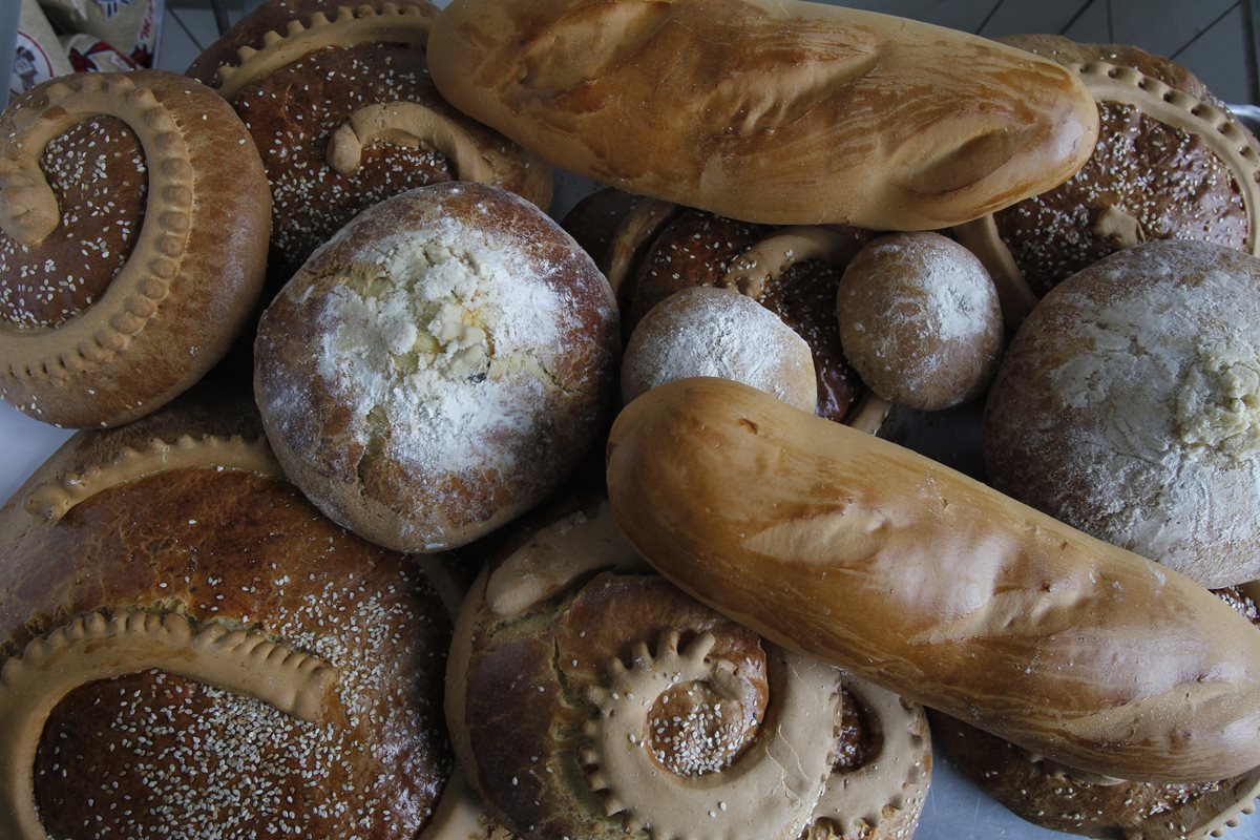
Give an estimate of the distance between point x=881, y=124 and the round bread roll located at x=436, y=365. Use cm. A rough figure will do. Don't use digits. Twenty-five centimetres
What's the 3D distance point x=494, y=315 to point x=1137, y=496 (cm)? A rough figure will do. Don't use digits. Thirty-two centimetres
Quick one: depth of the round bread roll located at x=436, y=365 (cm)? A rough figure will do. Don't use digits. Fifty-three centimetres
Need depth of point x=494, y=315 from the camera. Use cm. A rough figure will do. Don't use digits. Fifty-four centimetres
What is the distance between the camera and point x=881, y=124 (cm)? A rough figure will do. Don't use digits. Fifty-five centimetres
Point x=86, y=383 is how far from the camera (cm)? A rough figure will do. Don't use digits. Fifty-eight centimetres
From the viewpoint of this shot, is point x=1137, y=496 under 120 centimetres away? Yep
